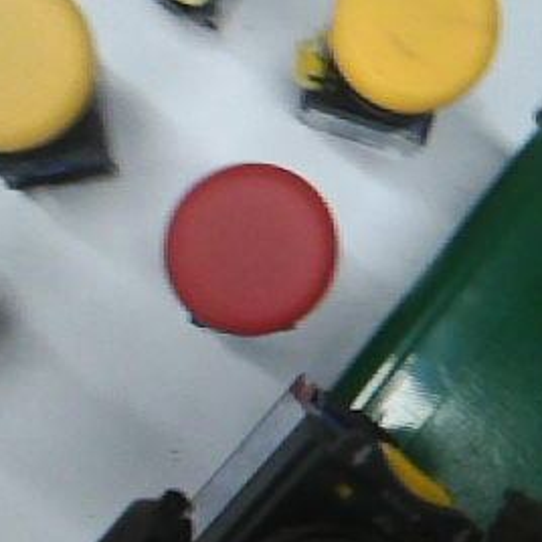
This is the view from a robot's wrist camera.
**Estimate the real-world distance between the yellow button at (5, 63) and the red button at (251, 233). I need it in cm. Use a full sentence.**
The actual distance between the yellow button at (5, 63) and the red button at (251, 233) is close to 6.2 centimeters.

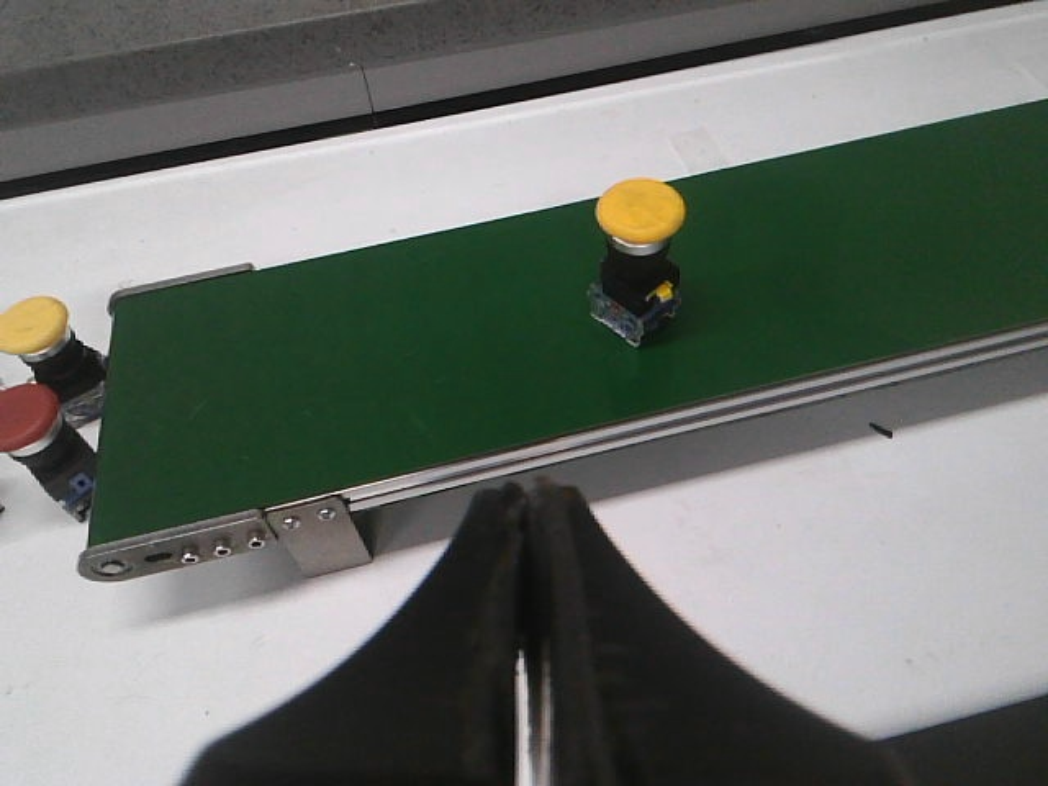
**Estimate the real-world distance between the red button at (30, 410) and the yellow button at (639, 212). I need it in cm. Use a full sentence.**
The actual distance between the red button at (30, 410) and the yellow button at (639, 212) is close to 30.1 centimeters.

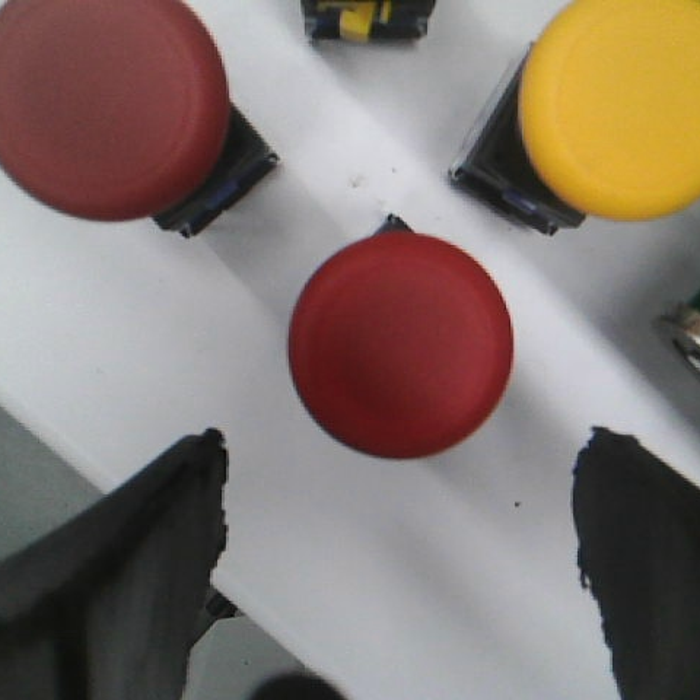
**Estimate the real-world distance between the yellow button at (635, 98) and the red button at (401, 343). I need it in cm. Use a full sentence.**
The actual distance between the yellow button at (635, 98) and the red button at (401, 343) is close to 5.5 centimeters.

